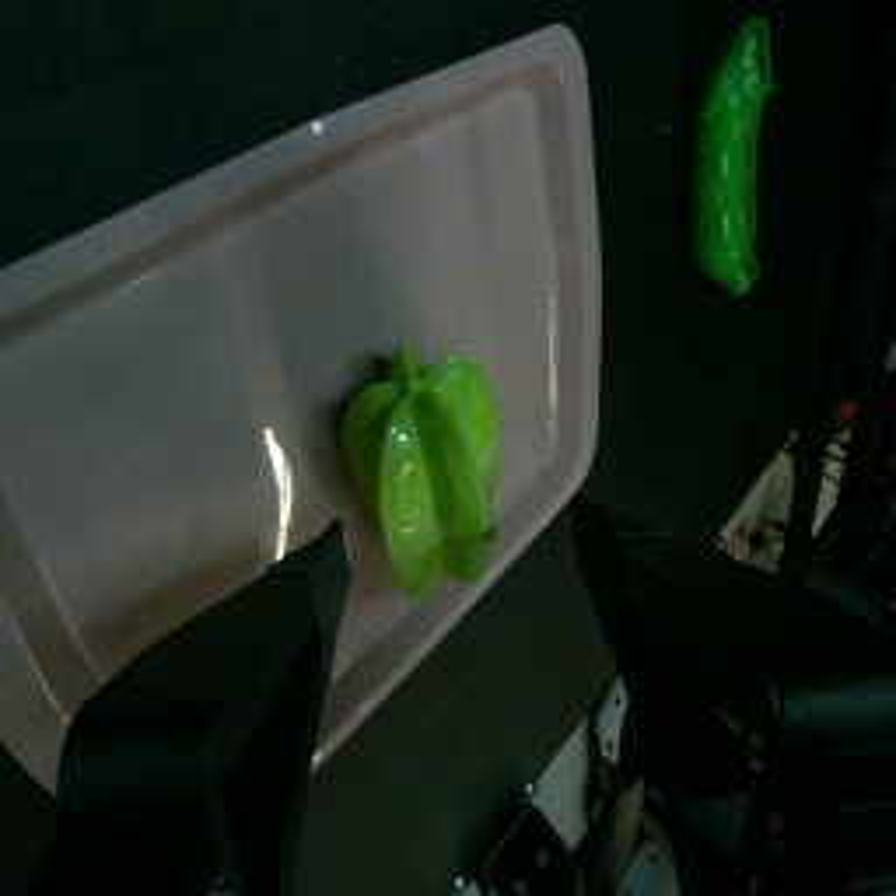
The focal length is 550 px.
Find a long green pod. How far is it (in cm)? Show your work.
Location: (733, 106)
Endpoints: (699, 152), (755, 156)
Size in the image = sqrt((755 - 699)**2 + (156 - 152)**2) = 56 px
Actual size ~ 2.6 cm
Distance from the camera = focal length * actual size / size in the image = 550 * 2.6 / 56 = 25.5 cm
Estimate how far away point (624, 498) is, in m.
0.324
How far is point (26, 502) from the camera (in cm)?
13.4
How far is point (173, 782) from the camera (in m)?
0.069
